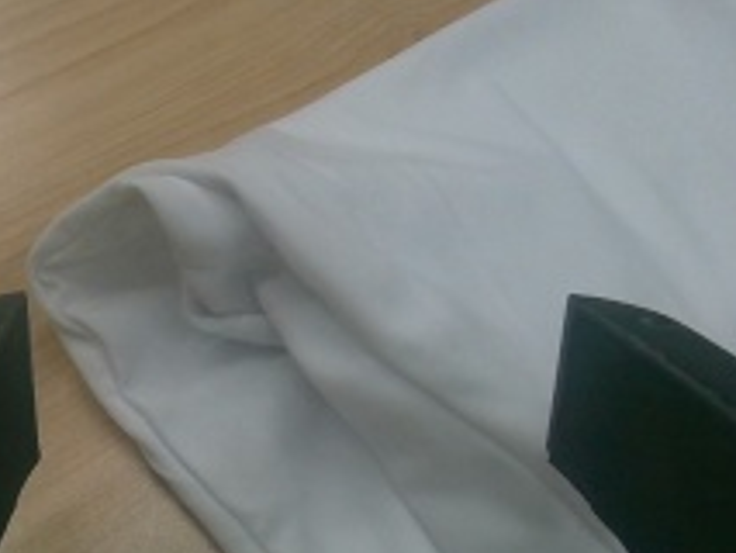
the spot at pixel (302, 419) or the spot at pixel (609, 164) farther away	The spot at pixel (609, 164)
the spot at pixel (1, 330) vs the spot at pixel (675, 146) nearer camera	The spot at pixel (1, 330)
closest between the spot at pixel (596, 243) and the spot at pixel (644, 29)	The spot at pixel (596, 243)
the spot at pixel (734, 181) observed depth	203 millimeters
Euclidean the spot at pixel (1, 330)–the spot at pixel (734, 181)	181 millimeters
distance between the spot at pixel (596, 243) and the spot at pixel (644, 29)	89 millimeters
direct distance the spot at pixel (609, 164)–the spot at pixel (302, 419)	107 millimeters
